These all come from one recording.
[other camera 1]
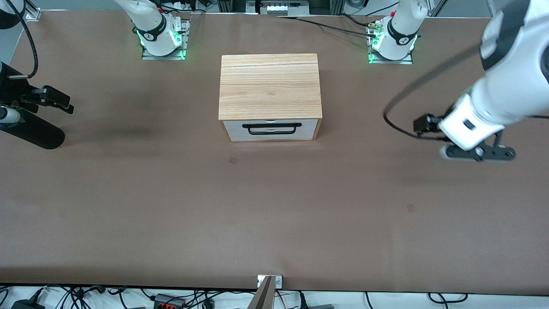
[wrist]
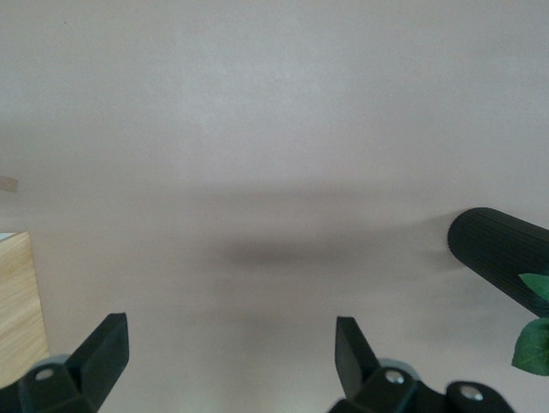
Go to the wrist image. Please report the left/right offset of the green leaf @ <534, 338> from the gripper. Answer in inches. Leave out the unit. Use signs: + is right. 10.9
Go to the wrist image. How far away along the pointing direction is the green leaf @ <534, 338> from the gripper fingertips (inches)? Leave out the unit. 6.2
